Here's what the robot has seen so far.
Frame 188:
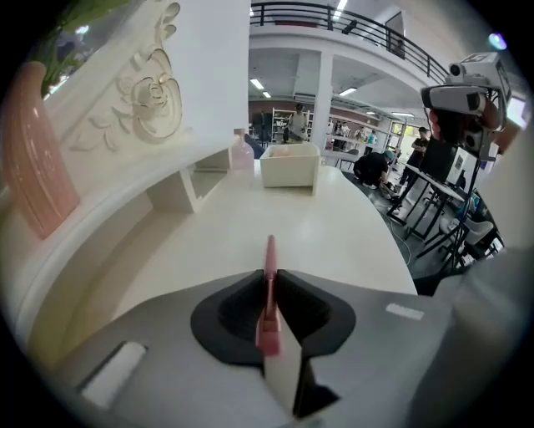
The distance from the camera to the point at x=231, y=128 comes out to 54 centimetres.
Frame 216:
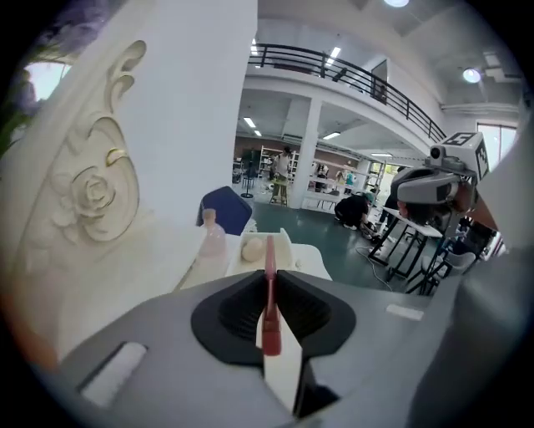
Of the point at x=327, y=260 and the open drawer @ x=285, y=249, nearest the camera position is the open drawer @ x=285, y=249.
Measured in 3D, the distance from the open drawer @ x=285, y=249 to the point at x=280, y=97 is 301 centimetres.
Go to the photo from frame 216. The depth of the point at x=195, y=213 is 44 centimetres.
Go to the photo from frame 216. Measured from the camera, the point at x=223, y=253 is 29 centimetres away.
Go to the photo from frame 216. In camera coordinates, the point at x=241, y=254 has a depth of 26 centimetres.
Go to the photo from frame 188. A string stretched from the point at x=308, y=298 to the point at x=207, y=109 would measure 52 centimetres.
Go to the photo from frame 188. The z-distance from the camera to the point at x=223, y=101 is 40 centimetres.
